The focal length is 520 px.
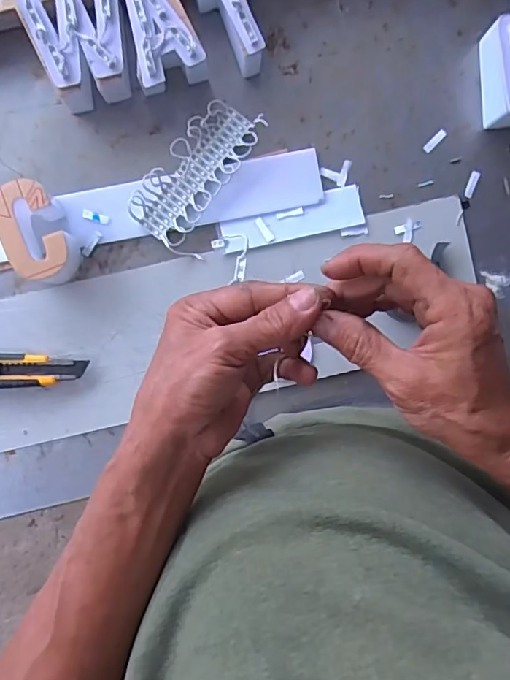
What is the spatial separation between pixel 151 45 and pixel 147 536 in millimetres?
387

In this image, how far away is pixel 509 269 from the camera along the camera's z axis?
50.5 cm

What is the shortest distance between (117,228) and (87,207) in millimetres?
33

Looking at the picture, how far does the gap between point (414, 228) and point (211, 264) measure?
0.19 metres

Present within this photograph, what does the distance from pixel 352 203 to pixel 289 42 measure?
0.527 feet

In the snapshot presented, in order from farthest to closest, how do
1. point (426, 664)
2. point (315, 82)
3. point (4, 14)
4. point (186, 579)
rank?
point (315, 82) > point (4, 14) > point (186, 579) > point (426, 664)

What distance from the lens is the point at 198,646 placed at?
260 mm

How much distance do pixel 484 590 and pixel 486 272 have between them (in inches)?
13.14

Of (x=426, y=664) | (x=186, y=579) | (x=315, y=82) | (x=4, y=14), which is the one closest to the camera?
(x=426, y=664)

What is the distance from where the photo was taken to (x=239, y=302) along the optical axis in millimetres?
315

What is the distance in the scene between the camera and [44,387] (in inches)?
18.56

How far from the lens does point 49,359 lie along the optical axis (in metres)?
0.47

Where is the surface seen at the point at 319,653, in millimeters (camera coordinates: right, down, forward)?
(30, 145, 241)

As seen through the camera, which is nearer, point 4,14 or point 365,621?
point 365,621

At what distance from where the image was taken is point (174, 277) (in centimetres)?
48.5

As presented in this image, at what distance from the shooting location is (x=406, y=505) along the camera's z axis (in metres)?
0.28

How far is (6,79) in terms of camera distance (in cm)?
47.6

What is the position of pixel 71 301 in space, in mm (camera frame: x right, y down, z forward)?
(-170, -36, 483)

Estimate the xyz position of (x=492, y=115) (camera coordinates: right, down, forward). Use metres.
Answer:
(0.220, -0.208, 0.492)

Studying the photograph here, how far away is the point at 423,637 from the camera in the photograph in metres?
0.23

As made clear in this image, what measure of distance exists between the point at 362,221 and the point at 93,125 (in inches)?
10.47

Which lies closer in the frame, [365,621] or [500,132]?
[365,621]

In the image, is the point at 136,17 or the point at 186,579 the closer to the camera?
the point at 186,579
